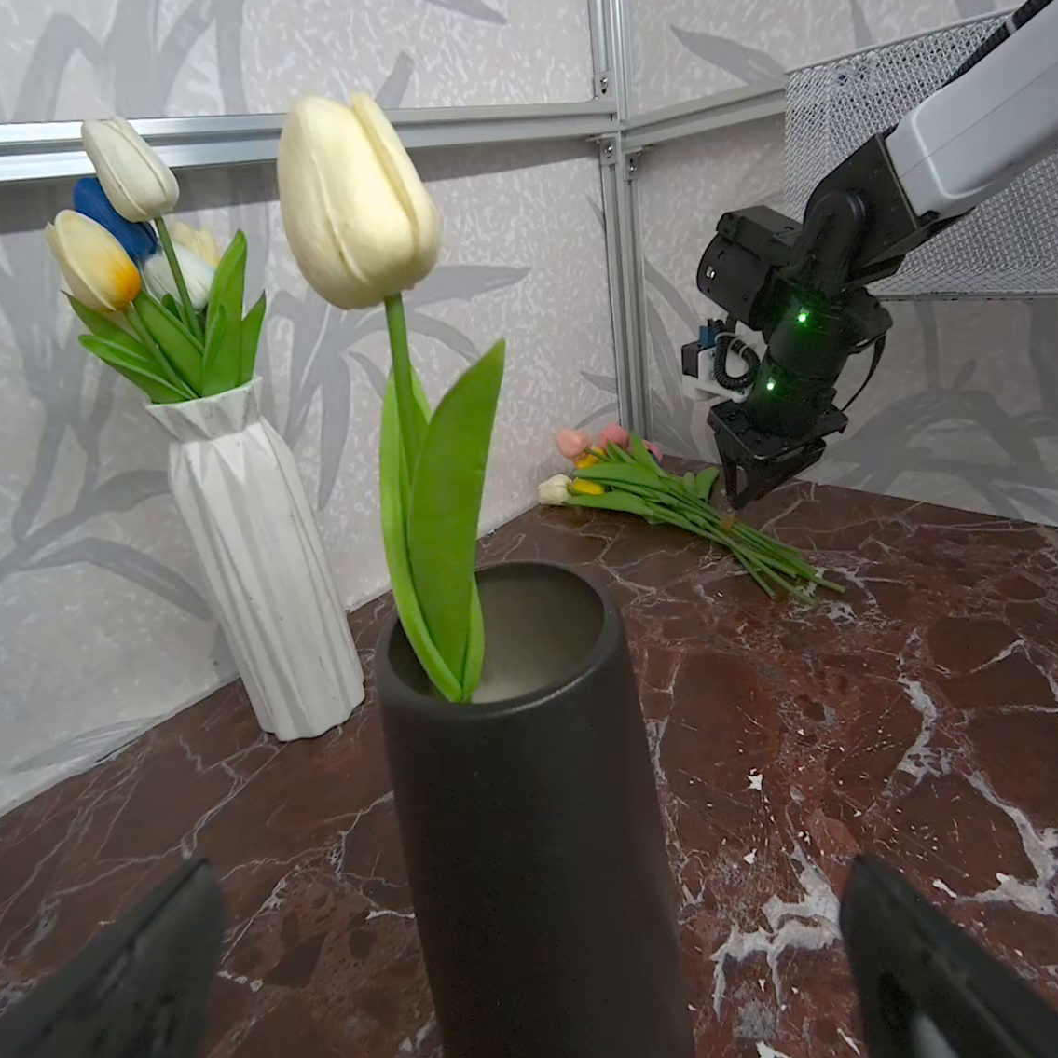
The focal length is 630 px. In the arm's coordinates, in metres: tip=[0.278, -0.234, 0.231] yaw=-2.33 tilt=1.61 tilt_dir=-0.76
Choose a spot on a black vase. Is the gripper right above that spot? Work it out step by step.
Black vase: pixel (529, 801)
Going straight down, the gripper lands: below the image
Gap right in the image ≈ -0.003 m
Gap up in the image ≈ 0.050 m
Image right, in the arm's axes = (cos(yaw), sin(yaw)) = (cos(-2.33), sin(-2.33)) = (-0.688, -0.725)
Image up, in the arm's axes = (-sin(yaw), cos(yaw)) = (0.725, -0.688)
Move = gap right * image right + gap up * image up = -0.003 * (-0.688, -0.725) + 0.050 * (0.725, -0.688) = (0.038, -0.032) m
New position = tip + move = (0.278, -0.234) + (0.038, -0.032) = (0.316, -0.266) m
Distance to move = sqrt(0.038^2 + (-0.032)^2) = 0.050 m
Lined up (within 0.02 m)? 0.050 >= 0.02, so no
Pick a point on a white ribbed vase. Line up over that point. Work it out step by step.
White ribbed vase: pixel (259, 558)
Going straight down, the gripper lands: below the image
Gap right in the image ≈ -0.184 m
Gap up in the image ≈ 0.305 m
Image right, in the arm's axes = (cos(yaw), sin(yaw)) = (cos(-2.33), sin(-2.33)) = (-0.688, -0.725)
Image up, in the arm's axes = (-sin(yaw), cos(yaw)) = (0.725, -0.688)
Move = gap right * image right + gap up * image up = -0.184 * (-0.688, -0.725) + 0.305 * (0.725, -0.688) = (0.348, -0.076) m
New position = tip + move = (0.278, -0.234) + (0.348, -0.076) = (0.626, -0.310) m
Distance to move = sqrt(0.348^2 + (-0.076)^2) = 0.356 m
Lined up before the move (within 0.02 m)? 0.356 >= 0.02, so no
